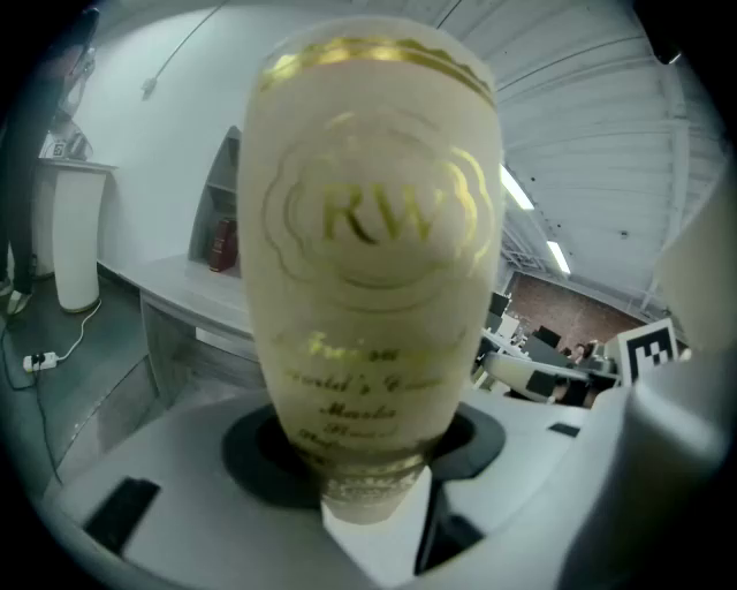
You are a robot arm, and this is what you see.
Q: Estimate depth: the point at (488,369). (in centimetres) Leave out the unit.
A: 16.1
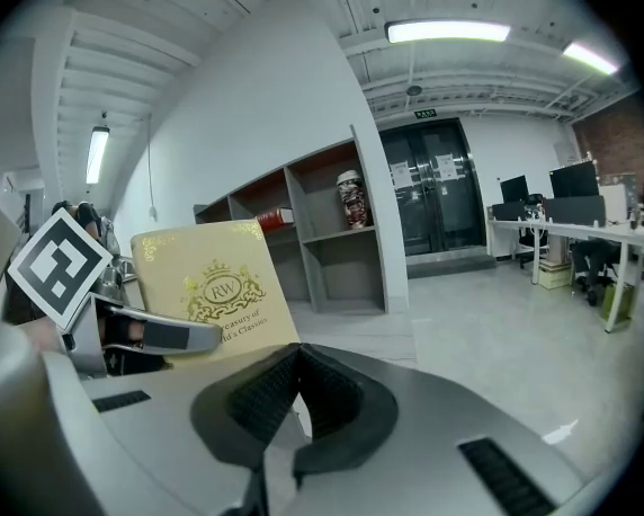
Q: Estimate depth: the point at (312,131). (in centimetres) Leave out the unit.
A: 62.0
